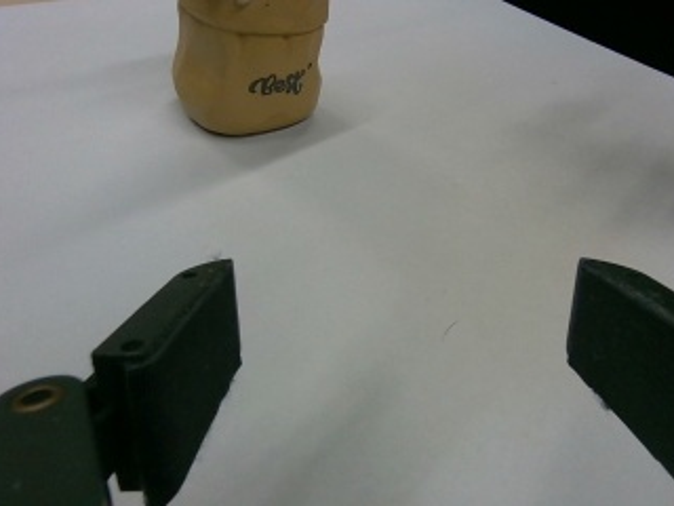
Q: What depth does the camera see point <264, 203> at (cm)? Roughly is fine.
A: 23
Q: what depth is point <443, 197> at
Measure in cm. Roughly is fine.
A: 26
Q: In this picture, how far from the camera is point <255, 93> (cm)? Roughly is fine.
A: 25
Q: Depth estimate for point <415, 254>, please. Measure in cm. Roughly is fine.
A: 22
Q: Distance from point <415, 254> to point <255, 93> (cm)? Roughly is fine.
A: 12
